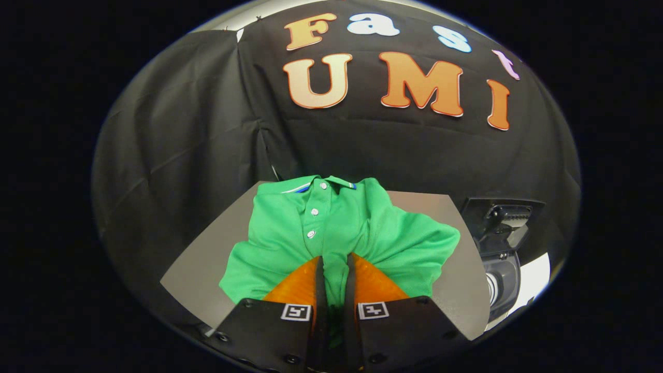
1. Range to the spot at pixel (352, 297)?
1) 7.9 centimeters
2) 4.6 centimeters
1
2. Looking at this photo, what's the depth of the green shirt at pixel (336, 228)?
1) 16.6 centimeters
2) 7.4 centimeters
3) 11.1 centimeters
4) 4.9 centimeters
1
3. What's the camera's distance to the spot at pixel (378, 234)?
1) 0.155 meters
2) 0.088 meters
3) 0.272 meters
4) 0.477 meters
1
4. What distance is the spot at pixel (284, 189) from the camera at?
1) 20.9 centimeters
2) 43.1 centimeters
1
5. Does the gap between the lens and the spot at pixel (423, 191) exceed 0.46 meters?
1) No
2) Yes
2
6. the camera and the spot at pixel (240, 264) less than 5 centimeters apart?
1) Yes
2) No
2
